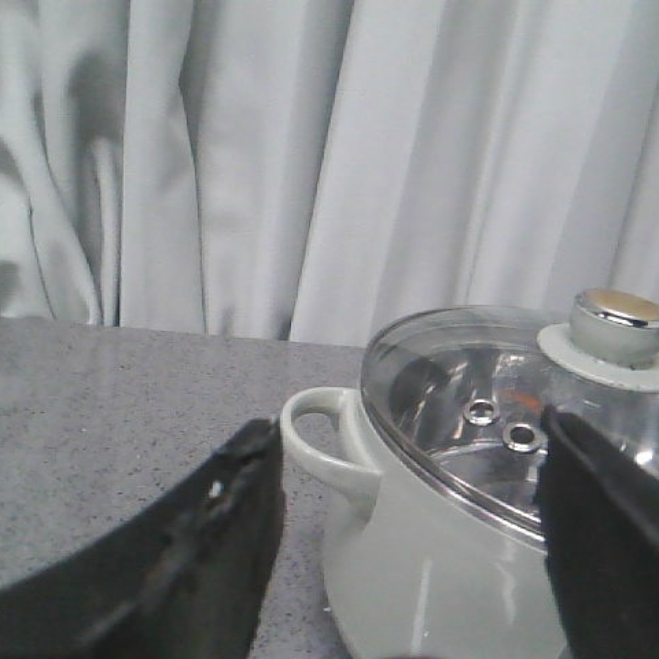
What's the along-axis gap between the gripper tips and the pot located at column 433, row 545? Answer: 11.9 centimetres along the approach axis.
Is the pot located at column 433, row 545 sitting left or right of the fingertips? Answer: Right.
